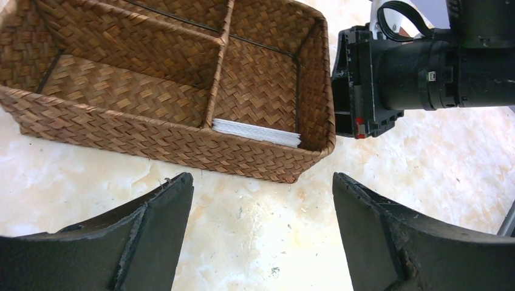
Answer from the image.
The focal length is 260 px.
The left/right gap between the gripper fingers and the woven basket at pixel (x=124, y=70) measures 144 millimetres left.
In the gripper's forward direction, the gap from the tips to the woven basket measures 154 millimetres.
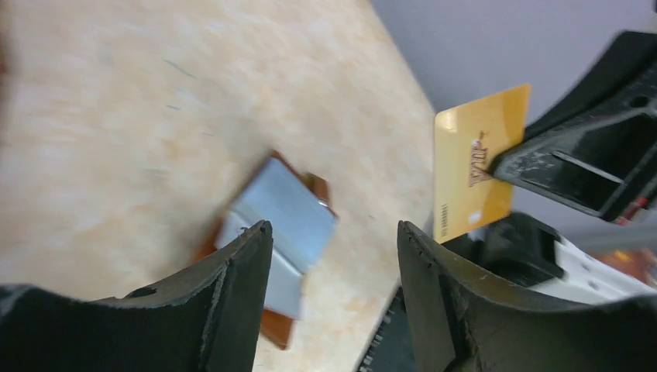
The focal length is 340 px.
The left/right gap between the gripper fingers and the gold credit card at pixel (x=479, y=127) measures 69 millimetres right.
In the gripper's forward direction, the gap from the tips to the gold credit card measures 42 millimetres.
